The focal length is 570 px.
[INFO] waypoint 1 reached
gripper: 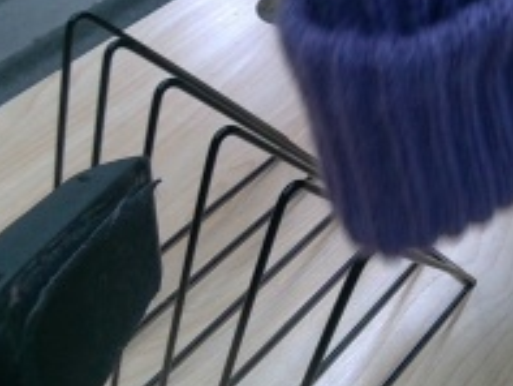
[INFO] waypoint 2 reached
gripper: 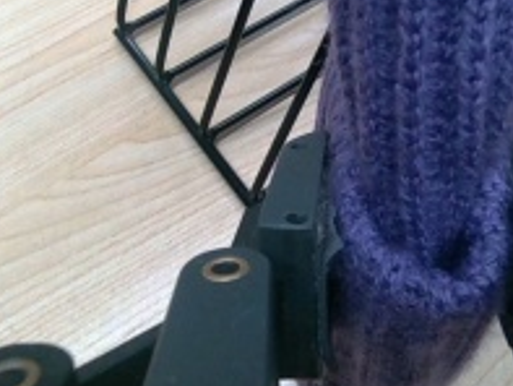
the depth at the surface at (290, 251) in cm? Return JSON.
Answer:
{"value_cm": 7.3}
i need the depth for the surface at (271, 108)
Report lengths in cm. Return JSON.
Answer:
{"value_cm": 21.7}
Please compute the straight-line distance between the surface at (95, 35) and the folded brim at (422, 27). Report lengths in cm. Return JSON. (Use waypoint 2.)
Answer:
{"value_cm": 20.0}
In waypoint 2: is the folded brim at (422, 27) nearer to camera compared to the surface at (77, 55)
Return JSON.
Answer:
{"value": true}
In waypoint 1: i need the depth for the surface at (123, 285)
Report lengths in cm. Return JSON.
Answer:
{"value_cm": 8.7}
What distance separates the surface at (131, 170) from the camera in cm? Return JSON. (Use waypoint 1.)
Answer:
{"value_cm": 8.9}
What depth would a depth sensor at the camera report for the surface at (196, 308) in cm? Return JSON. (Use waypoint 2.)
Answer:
{"value_cm": 6.5}
